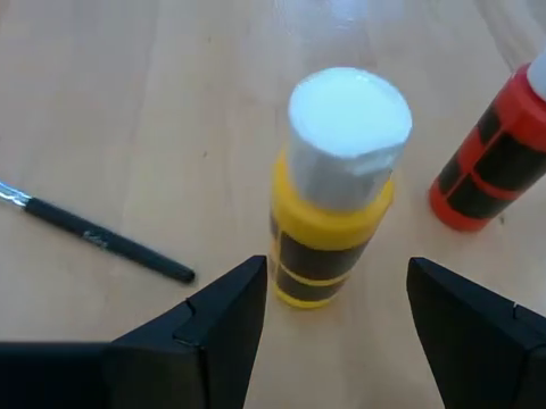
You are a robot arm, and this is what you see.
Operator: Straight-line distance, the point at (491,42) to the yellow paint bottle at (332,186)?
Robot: 252 mm.
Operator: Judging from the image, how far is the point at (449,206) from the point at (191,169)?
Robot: 127 mm.
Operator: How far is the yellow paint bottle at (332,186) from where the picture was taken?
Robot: 81 mm.
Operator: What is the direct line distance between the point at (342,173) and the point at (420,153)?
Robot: 141 mm.
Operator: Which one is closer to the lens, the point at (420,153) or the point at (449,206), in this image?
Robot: The point at (449,206).
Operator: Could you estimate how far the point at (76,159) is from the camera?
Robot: 190 mm.
